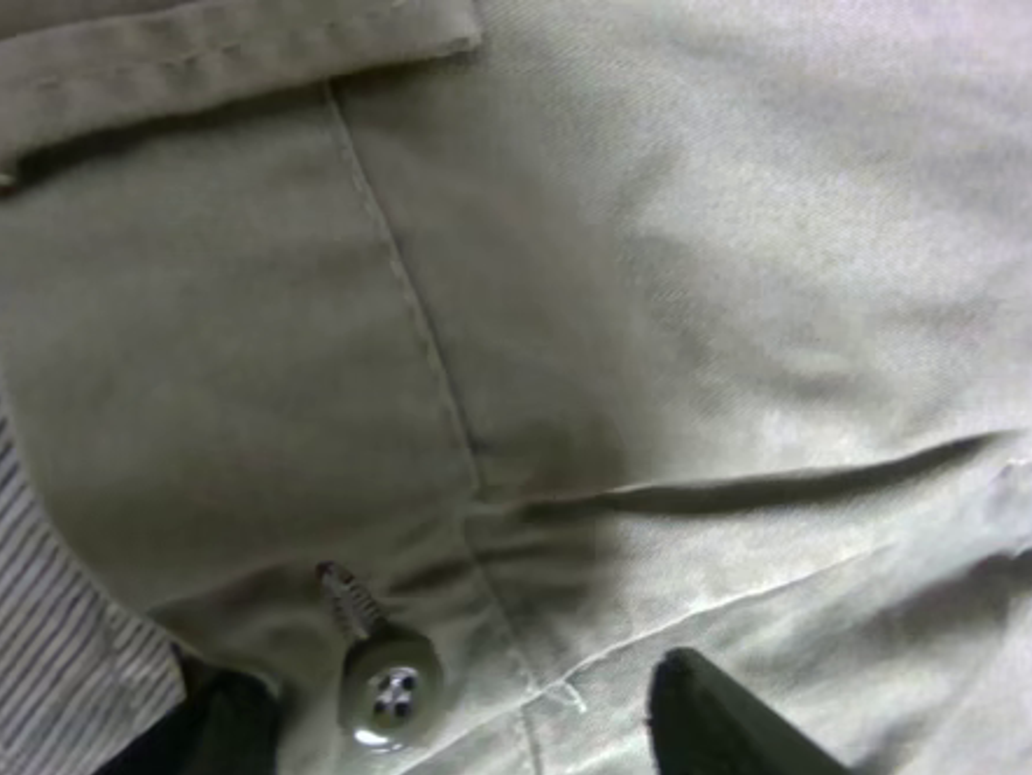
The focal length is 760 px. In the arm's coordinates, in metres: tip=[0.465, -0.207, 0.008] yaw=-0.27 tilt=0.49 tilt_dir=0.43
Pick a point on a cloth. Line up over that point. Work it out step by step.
Cloth: at (647, 323)
Going straight down, the gripper lands at: (441, 661)
Gap right in the picture ~ 0.033 m
Gap up in the picture ~ 0.045 m
Picture right, in the arm's axes = (cos(yaw), sin(yaw)) = (cos(-0.27), sin(-0.27)) = (0.964, -0.267)
Picture up, in the arm's axes = (-sin(yaw), cos(yaw)) = (0.267, 0.964)
Move = gap right * picture right + gap up * picture up = 0.033 * (0.964, -0.267) + 0.045 * (0.267, 0.964) = (0.044, 0.035) m
New position = tip + move = (0.465, -0.207) + (0.044, 0.035) = (0.509, -0.172) m
Length of the move = sqrt(0.044**2 + 0.035**2) = 0.056 m
Lined up to begin with (within 0.02 m)? 0.056 >= 0.02, so no
